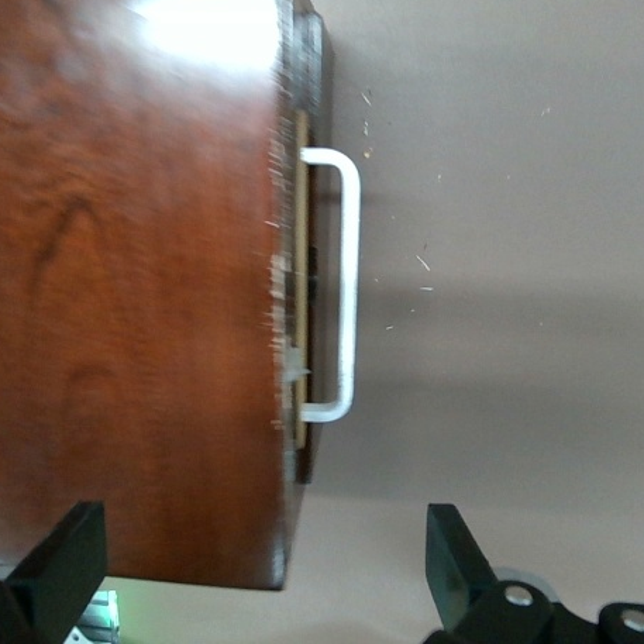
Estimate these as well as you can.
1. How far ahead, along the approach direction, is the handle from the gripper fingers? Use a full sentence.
Along the gripper's pointing direction, the handle lies ahead of the fingertips by 17.9 cm.
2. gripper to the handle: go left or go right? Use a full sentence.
Compared with the jaws, the handle is off to the right.
